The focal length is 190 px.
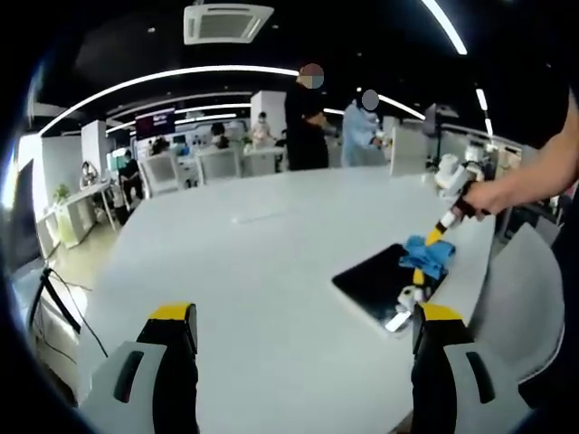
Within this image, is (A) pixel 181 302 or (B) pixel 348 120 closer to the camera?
(A) pixel 181 302

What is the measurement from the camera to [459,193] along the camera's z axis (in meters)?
0.30

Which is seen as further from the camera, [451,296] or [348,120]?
[348,120]

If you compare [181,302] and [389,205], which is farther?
[389,205]

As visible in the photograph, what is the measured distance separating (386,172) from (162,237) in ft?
5.07

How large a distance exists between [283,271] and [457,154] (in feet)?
21.07

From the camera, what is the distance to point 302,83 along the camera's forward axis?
130.3 cm

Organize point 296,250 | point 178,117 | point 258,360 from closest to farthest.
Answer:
point 258,360 < point 296,250 < point 178,117

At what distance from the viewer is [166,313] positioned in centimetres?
8.2

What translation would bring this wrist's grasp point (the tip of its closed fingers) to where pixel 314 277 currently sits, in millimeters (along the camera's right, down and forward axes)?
(32, 57, 228)

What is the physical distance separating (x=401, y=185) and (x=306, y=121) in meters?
0.87

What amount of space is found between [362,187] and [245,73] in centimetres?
490.4

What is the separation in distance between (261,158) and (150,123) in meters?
1.94

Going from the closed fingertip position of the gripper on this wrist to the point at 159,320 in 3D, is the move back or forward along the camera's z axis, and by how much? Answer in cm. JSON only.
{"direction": "back", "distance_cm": 5.1}

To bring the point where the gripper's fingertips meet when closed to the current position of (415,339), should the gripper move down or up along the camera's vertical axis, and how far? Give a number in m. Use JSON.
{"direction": "down", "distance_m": 0.017}

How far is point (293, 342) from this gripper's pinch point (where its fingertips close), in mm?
154

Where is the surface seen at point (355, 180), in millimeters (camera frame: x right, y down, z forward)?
(334, -238, 1093)

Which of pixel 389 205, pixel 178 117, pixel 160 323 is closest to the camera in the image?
pixel 160 323

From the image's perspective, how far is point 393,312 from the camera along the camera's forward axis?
0.25 m

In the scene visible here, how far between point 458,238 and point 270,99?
5.03 meters

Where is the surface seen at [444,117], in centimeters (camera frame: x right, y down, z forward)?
(422.3, -299.6, 373.5)

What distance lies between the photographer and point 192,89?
364.9cm

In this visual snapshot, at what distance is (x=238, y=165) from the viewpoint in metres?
1.91

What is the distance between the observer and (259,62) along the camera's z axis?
2.99m

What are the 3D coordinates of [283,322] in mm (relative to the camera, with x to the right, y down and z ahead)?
(-23, 152, 258)

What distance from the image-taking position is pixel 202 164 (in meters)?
1.72

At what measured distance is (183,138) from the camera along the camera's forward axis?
5049mm
